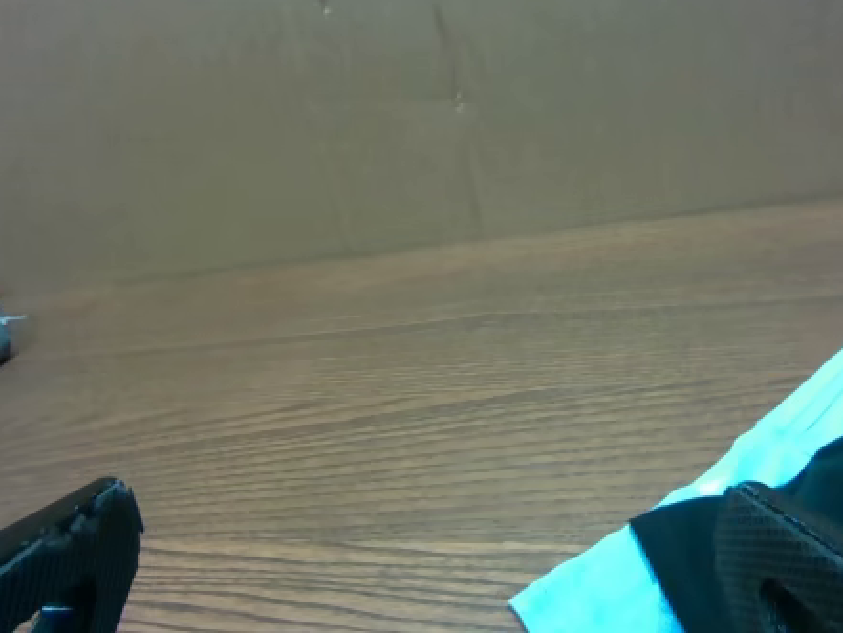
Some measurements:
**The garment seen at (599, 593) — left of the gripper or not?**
no

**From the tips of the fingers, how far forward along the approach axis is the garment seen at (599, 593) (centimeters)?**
11.8 centimeters

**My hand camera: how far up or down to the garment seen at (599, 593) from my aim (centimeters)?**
down: 16.2 centimeters

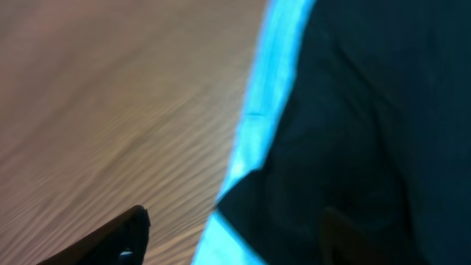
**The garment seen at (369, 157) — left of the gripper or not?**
no

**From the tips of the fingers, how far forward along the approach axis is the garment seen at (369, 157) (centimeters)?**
9.8 centimeters

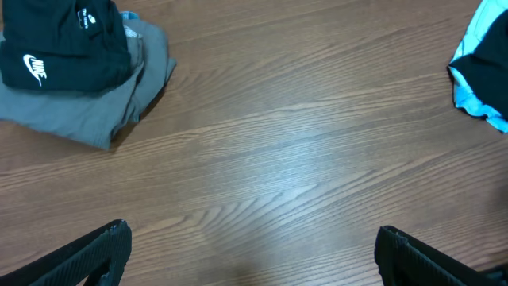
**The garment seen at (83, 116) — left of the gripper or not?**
yes

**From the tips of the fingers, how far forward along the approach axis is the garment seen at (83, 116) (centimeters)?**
33.6 centimeters

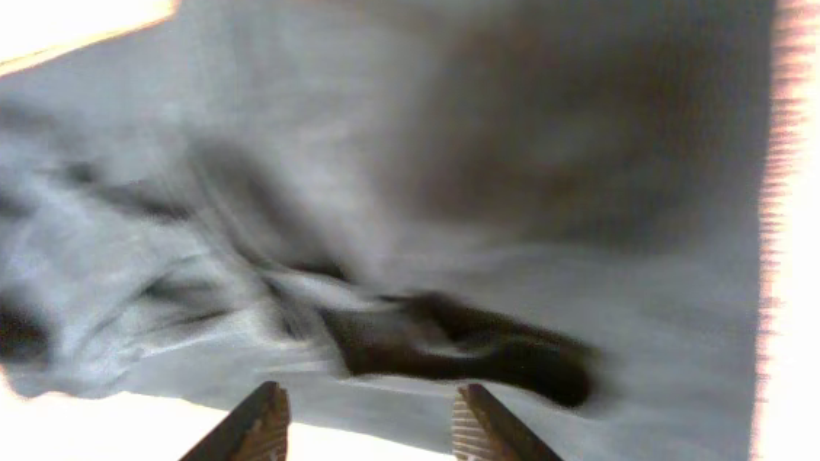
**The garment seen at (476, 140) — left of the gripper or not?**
no

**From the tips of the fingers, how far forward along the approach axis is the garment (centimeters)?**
6.6 centimeters

